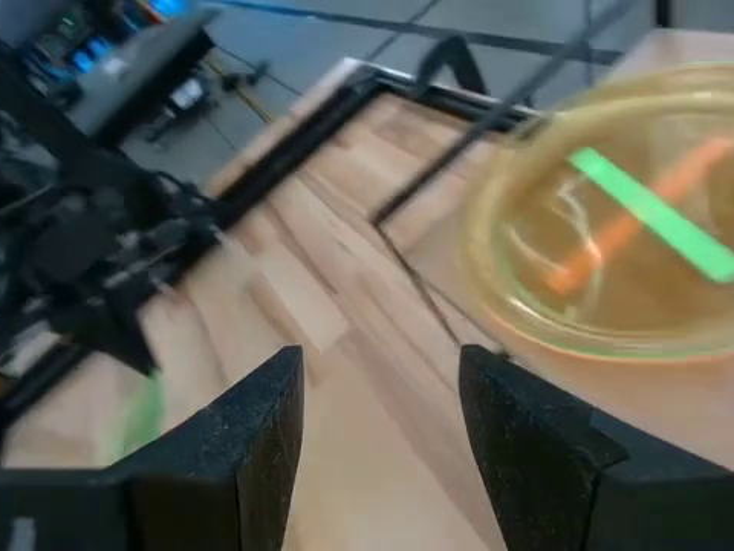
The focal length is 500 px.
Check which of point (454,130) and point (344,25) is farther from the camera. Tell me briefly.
Farther: point (344,25)
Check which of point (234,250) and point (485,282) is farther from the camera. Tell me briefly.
Farther: point (234,250)
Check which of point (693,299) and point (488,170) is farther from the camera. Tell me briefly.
Farther: point (488,170)
